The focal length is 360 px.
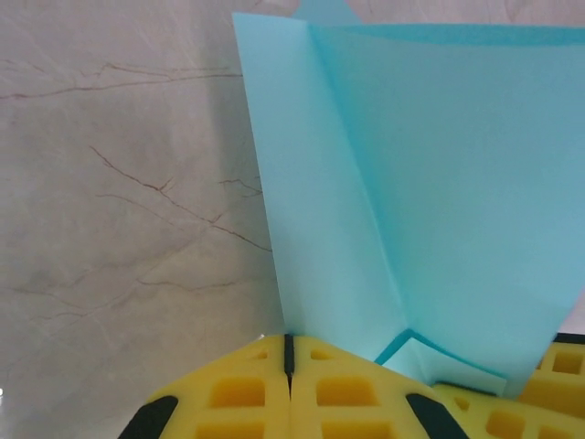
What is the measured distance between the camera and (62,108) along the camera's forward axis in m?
0.070

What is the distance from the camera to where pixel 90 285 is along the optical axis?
7.9cm

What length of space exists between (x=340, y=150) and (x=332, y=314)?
0.155 ft

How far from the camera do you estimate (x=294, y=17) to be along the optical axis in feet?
0.287

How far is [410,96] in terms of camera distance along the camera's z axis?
81 mm

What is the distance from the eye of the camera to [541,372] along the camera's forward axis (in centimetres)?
11.3

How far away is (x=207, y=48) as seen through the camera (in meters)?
0.080

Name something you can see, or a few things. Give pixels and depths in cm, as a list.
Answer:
- paper (439, 183): 8.9 cm

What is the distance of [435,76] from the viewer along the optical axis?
76 millimetres

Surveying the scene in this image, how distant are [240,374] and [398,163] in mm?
63

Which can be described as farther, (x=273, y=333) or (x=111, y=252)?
(x=273, y=333)

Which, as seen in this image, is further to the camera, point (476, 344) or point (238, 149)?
point (476, 344)

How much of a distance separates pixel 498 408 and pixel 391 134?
0.091 meters

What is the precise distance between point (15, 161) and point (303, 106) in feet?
0.207

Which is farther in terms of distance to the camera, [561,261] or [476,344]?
[476,344]

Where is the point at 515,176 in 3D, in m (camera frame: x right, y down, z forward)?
(0.051, -0.010, 0.079)

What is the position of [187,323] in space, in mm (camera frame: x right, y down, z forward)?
(-25, 26, 91)

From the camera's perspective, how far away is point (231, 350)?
9.8 centimetres
